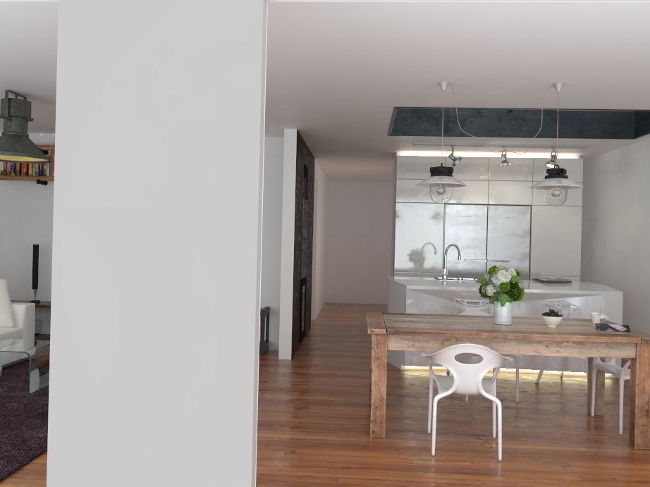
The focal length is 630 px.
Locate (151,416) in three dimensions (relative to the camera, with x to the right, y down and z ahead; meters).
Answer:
(-0.66, 0.65, 2.38)

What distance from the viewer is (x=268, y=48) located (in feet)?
12.7

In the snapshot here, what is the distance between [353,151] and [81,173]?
6218 mm

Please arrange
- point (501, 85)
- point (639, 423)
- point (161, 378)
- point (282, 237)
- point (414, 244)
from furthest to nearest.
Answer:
point (414, 244)
point (282, 237)
point (501, 85)
point (639, 423)
point (161, 378)

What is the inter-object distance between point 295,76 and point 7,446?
10.1ft

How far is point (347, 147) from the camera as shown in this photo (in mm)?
8072

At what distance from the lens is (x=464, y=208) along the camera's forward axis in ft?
26.9

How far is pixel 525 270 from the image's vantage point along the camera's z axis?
8154 millimetres

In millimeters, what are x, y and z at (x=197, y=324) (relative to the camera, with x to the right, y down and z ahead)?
(-483, 306, 2362)

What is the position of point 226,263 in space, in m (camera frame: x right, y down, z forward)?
(-0.37, 0.08, 2.35)

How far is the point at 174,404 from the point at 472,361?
4.09 meters

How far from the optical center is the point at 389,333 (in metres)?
4.17

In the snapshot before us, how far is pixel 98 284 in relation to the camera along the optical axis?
93.9 inches

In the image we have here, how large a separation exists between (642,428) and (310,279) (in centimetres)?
545

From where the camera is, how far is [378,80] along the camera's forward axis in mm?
4614

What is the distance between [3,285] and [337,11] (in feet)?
15.3

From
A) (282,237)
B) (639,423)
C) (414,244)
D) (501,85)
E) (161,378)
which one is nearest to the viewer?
(161,378)

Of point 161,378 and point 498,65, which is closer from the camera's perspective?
point 161,378

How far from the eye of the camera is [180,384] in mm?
2368

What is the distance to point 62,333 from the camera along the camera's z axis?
2.39 metres

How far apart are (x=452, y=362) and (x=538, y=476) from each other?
793 mm

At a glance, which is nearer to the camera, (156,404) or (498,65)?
(156,404)

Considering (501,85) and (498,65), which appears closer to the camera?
(498,65)
